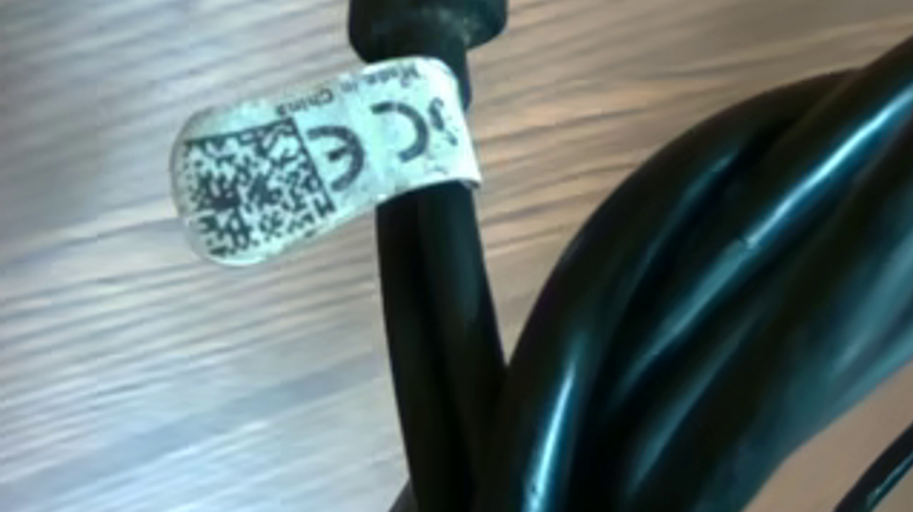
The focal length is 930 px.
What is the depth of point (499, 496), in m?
0.068
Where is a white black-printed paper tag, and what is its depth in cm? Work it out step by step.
Position in the image: (290, 161)
Endpoints: (302, 90), (339, 225)
Apparent size = √((339 - 302)² + (225 - 90)²) = 140 px
True size ≈ 1.2 cm
Distance from the camera = focal length · true size / apparent size = 930 · 1.2 / 140 = 8.0 cm
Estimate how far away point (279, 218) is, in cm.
7.5
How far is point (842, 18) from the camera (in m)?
0.441
